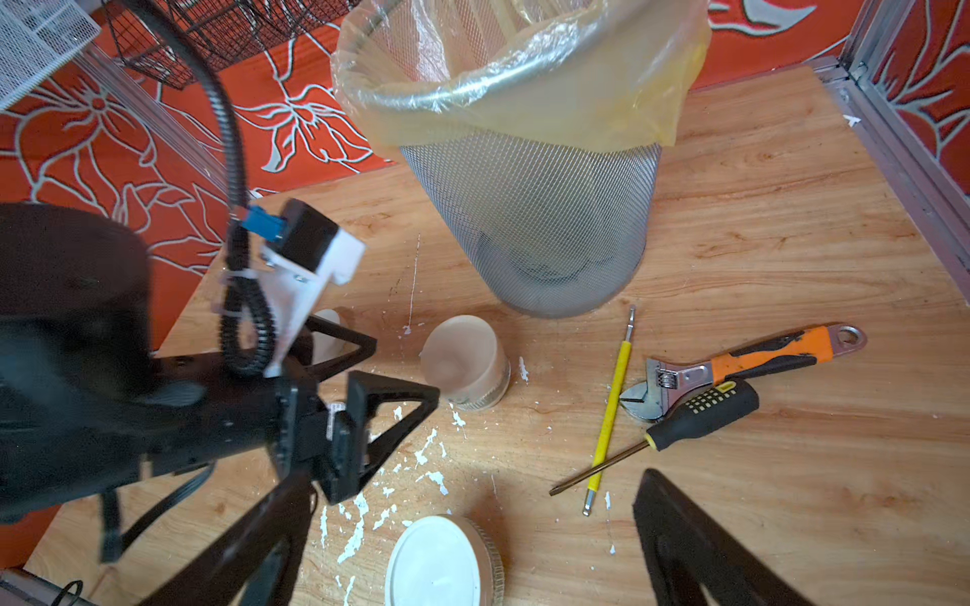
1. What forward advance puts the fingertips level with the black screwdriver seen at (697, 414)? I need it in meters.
0.157 meters
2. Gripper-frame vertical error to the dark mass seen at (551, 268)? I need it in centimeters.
5.7 centimeters down
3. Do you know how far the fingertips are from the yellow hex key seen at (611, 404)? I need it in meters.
0.278 meters
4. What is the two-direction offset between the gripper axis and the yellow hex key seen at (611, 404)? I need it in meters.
0.132 meters to the right / 0.150 meters down
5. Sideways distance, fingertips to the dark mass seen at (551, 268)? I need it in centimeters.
8.3 centimeters to the right
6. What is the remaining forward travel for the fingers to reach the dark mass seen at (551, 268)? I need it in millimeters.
294 millimeters
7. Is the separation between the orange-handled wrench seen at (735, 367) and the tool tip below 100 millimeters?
no
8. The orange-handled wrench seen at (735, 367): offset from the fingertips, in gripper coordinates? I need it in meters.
0.239 meters to the right / 0.107 meters down / 0.193 meters forward
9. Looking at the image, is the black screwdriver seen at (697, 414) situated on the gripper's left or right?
right
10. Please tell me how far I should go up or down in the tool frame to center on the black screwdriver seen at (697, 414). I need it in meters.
0.128 meters down
